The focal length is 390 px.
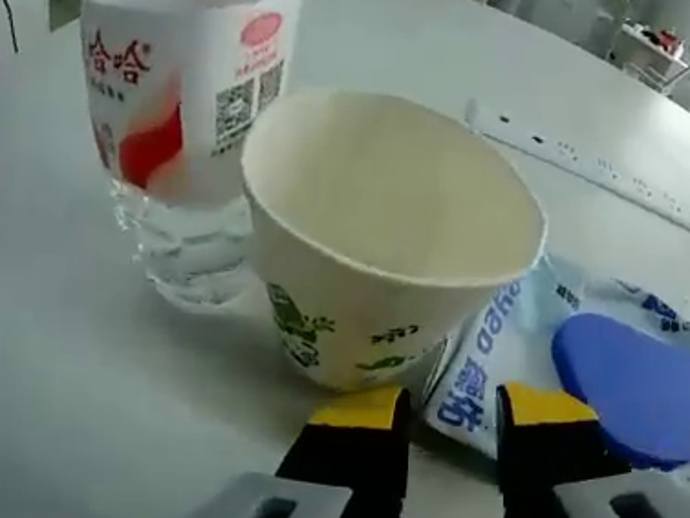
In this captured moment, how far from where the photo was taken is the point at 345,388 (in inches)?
5.08

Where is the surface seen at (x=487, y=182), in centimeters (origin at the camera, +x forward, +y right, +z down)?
(9.8, 3.9, -2.1)

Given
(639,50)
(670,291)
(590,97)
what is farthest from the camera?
(639,50)

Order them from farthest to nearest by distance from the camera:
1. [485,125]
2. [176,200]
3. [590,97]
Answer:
[590,97]
[485,125]
[176,200]

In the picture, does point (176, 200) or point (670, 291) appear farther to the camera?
point (670, 291)

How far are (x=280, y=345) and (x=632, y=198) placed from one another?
0.298 meters

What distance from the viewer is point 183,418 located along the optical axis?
0.388 feet

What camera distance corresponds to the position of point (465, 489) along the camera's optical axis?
114mm

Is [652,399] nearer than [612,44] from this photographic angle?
Yes

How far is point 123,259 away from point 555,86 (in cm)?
47.5

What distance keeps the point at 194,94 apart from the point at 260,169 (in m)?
0.025

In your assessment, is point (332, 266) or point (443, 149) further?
point (443, 149)

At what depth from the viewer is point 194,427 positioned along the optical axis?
117mm

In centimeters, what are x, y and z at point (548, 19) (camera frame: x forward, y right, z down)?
(103.9, 67.9, -86.1)

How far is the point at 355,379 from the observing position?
0.393 ft

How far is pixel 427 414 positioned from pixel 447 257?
0.052 meters

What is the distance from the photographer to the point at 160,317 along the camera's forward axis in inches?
5.50

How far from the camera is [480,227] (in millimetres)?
100

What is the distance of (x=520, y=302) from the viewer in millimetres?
149

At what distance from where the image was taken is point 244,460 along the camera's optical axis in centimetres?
11.4

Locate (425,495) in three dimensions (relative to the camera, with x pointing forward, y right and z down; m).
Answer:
(0.113, 0.021, 0.081)

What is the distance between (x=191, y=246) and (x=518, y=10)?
1.451m

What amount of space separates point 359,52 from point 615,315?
308 mm
